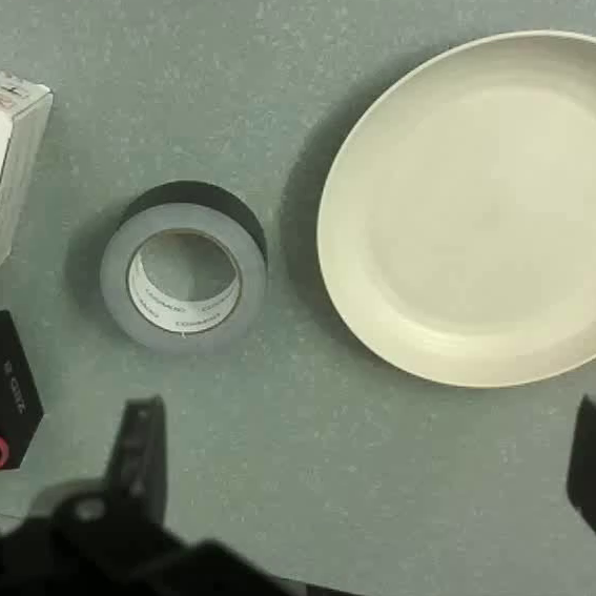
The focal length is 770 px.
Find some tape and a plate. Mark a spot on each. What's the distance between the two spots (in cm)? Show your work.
Tape: at (187, 207), depth ≈ 51.3 cm
Plate: at (514, 194), depth ≈ 54.0 cm
Offset across the image ≈ 22.8 cm
Depth offset = 54.0 - 51.3 = 2.7 cm
Total distance = sqrt(offset across the image^2 + depth offset^2) = sqrt(22.8^2 + 2.7^2) = 23.0 cm
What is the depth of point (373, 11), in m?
0.49
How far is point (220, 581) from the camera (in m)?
0.09
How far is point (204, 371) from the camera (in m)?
0.63
